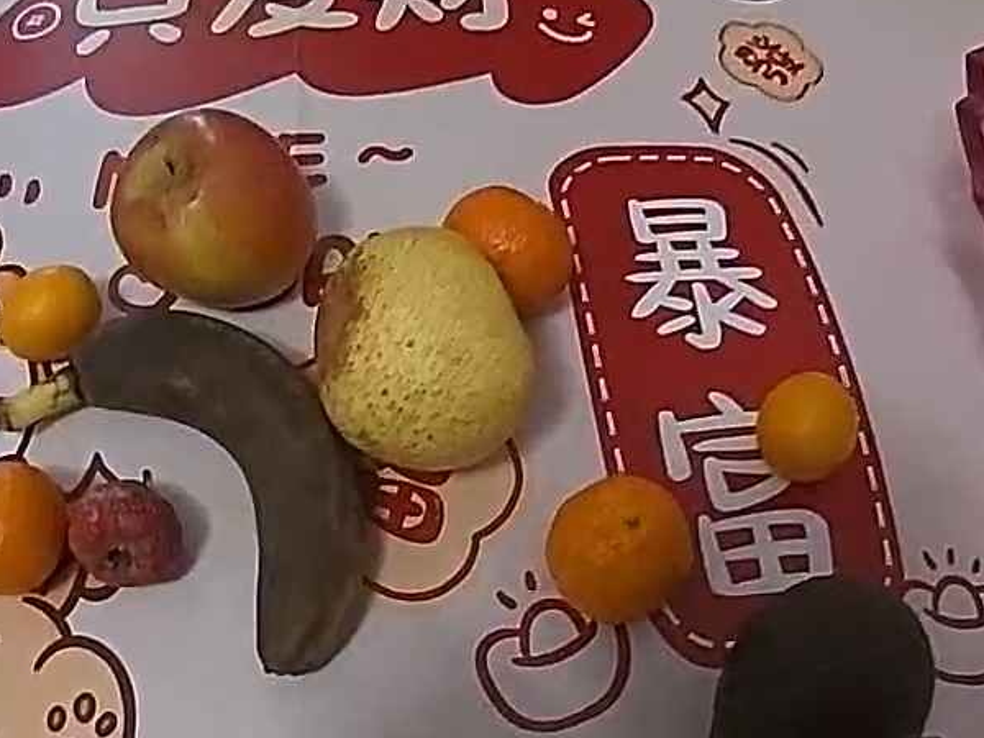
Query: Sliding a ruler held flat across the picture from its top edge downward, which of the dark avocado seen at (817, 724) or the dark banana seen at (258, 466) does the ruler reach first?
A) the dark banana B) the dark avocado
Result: A) the dark banana
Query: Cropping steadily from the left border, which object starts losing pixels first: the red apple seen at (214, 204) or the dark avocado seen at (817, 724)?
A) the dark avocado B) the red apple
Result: B) the red apple
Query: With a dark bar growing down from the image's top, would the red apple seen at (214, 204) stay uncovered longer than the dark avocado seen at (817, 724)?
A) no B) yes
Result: A) no
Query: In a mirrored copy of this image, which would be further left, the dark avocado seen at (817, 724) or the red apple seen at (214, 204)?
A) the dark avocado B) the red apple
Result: A) the dark avocado
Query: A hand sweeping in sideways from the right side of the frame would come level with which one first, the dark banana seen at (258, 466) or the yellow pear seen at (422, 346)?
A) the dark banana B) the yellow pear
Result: B) the yellow pear
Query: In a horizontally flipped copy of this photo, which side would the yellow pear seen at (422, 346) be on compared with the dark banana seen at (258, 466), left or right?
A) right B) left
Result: B) left
